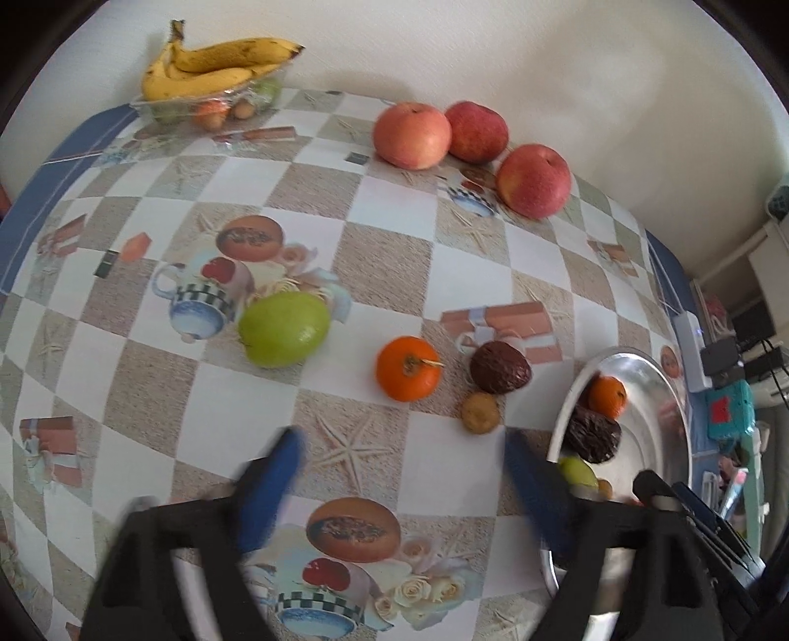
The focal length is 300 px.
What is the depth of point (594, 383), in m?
0.20
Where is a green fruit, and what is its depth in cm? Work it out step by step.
Position in the image: (286, 326)
Edge pixels: (272, 294), (298, 362)
Span in pixels = √((298 - 272)² + (362 - 294)²) = 73 px
Physical span ≈ 3.6 cm
Depth = focal length · physical span / span in pixels = 300 · 3.6 / 73 = 14.8 cm
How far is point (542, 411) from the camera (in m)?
0.19
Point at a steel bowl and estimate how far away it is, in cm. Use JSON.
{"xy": [647, 395], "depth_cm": 21.3}
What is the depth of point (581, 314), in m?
0.23
